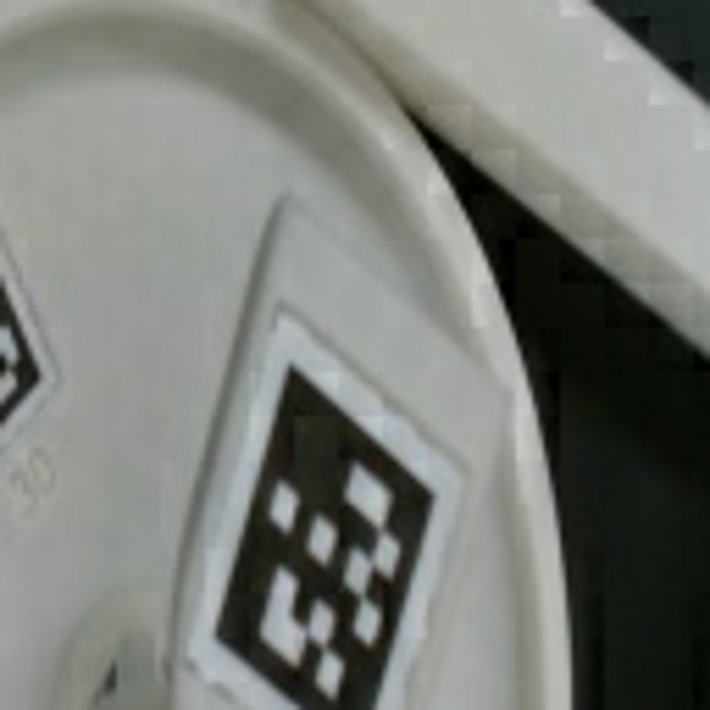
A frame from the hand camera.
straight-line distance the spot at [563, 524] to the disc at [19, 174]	5.5 inches
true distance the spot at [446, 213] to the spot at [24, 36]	3.7 inches
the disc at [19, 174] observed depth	7.4 inches
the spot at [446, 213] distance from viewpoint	7.9 inches
